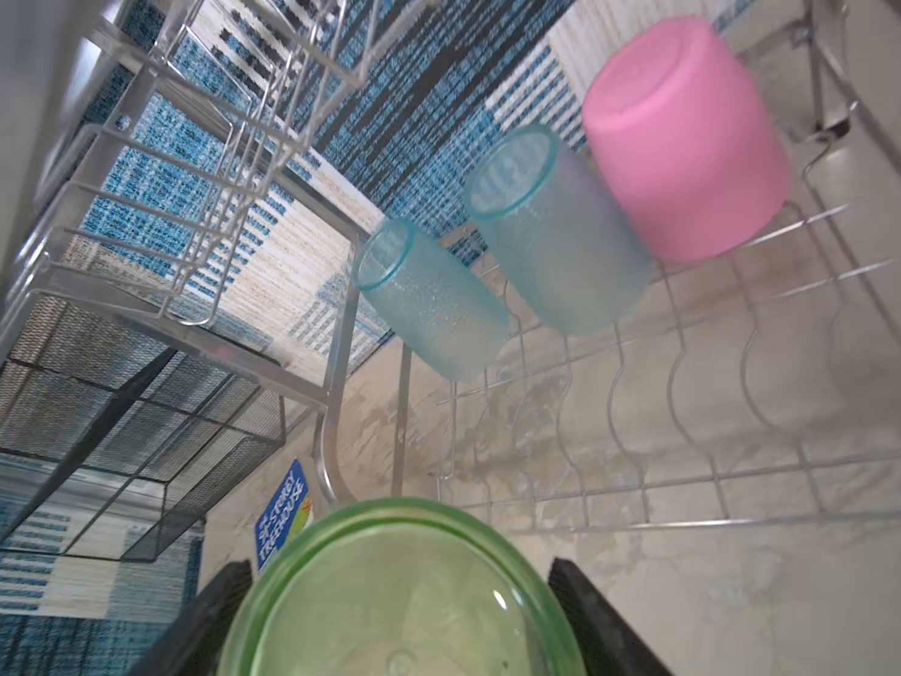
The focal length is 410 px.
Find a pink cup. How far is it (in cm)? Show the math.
Pixel: (688, 153)
Endpoints: (633, 39), (736, 245)
Size in the image = √((736 − 633)² + (245 − 39)²) = 230 px
Real size ≈ 11.9 cm
Depth = focal length × real size ÷ size in the image = 410 × 11.9 ÷ 230 = 21.2 cm
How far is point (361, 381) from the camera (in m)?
0.549
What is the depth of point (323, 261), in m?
0.485
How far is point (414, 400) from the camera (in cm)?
46.0
